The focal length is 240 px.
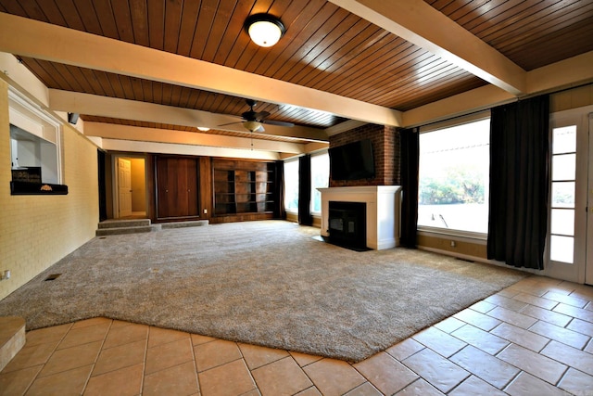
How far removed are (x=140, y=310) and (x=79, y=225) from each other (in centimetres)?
394

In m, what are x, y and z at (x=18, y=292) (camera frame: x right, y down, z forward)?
(-3.12, 1.06, 2.70)

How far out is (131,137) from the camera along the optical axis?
5.64m

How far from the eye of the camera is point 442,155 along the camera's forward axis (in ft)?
14.7

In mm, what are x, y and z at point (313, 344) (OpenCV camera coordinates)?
(128, 1094, 1800)

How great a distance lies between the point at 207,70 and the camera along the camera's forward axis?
287 cm

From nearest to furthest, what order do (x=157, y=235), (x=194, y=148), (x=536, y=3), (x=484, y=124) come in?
1. (x=536, y=3)
2. (x=484, y=124)
3. (x=157, y=235)
4. (x=194, y=148)

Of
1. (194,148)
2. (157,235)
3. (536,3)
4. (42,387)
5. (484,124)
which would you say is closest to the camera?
(42,387)

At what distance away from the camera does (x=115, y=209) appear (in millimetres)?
7641

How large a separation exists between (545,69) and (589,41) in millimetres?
517

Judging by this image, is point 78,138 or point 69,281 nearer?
point 69,281

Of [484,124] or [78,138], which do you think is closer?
[484,124]

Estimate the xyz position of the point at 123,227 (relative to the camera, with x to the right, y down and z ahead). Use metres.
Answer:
(-4.76, 0.82, 6.63)

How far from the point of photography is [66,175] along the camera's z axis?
4.34 metres

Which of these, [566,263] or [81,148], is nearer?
[566,263]

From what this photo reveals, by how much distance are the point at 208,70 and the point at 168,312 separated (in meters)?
2.67

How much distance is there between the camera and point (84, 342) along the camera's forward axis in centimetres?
187

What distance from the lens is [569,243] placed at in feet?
10.2

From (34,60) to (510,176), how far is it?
6.25 metres

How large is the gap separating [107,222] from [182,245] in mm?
3139

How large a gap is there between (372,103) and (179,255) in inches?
174

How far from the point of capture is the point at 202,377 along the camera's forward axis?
1.50m

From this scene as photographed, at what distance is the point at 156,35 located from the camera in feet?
7.83
